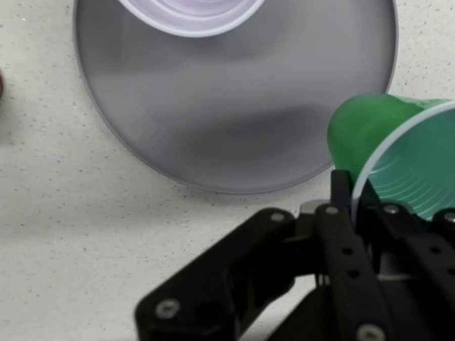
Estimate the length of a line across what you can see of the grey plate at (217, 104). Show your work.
Physical span ≈ 26.1 cm
Opposite edges: (88, 84), (388, 84)
Span in the image = 388 - 88 = 300 px
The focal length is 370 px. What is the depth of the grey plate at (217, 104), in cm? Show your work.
Distance from the camera = focal length · physical span / span in the image = 370 · 26.1 / 300 = 32.2 cm
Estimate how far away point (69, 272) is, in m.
0.40
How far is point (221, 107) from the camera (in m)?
0.34
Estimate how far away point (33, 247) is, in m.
0.38
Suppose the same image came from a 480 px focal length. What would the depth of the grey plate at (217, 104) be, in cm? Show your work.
Distance from the camera = focal length · physical span / span in the image = 480 · 26.1 / 300 = 41.8 cm
